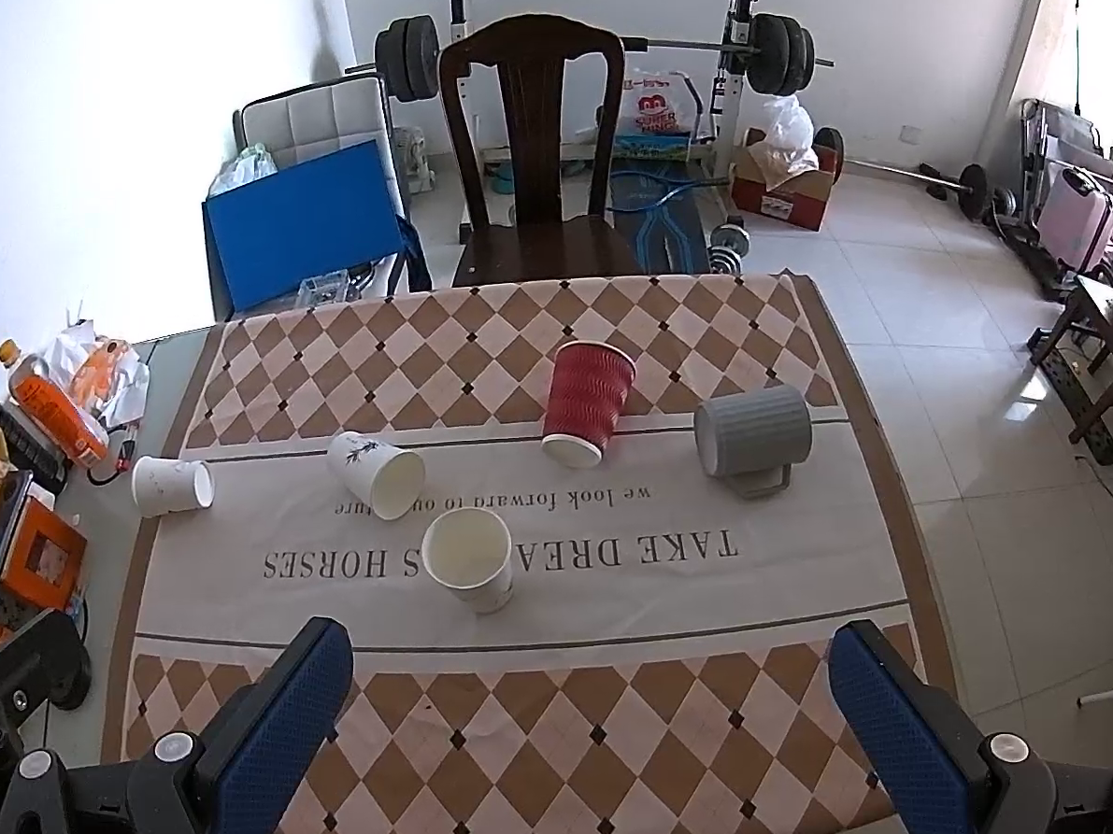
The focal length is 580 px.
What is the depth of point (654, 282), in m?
0.785
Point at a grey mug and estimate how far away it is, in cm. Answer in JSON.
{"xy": [751, 437], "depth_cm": 55.4}
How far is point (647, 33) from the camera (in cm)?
186.0
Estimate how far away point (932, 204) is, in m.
2.389
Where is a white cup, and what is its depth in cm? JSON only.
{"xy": [465, 547], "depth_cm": 49.7}
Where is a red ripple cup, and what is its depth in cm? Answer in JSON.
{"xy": [591, 374], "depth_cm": 59.2}
